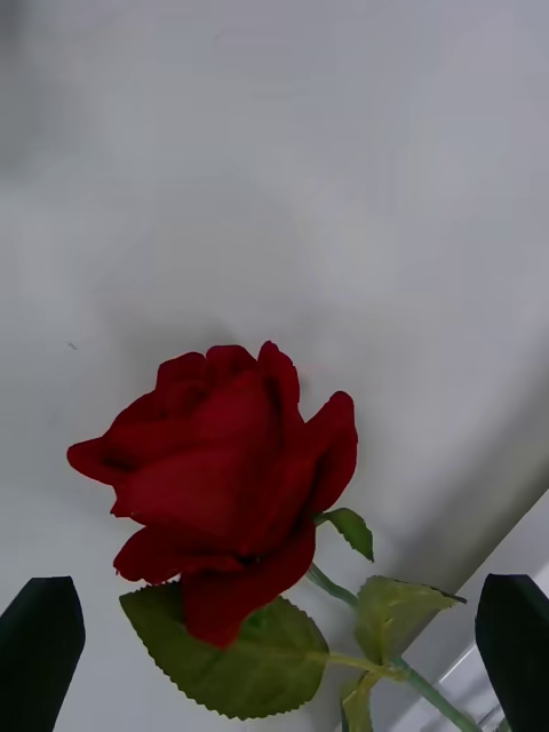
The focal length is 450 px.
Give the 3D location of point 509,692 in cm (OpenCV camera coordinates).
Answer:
(4.5, 6.1, 8.3)

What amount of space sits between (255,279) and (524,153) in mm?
107

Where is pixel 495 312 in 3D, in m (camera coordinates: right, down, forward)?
(0.090, -0.022, 0.177)

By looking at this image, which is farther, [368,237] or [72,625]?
[368,237]

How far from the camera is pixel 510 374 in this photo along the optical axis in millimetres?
185

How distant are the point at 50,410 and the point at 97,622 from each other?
0.383 feet

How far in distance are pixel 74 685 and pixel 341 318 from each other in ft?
0.787

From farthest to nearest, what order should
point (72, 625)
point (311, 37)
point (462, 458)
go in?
point (462, 458), point (311, 37), point (72, 625)

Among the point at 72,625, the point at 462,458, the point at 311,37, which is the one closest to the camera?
the point at 72,625

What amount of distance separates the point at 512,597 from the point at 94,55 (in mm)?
195

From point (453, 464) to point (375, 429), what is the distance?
4.0cm

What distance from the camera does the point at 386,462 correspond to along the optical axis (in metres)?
0.197

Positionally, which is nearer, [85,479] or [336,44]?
[336,44]

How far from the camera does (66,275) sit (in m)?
0.173

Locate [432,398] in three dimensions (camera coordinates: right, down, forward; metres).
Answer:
(0.069, 0.013, 0.188)

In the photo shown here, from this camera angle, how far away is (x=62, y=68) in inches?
5.98

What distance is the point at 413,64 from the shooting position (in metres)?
0.151

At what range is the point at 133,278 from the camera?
0.174 meters

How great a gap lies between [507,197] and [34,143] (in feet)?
0.565

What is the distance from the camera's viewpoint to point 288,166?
0.529 ft

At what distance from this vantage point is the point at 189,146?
159mm

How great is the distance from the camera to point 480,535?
0.209 meters

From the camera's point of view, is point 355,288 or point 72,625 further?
point 355,288
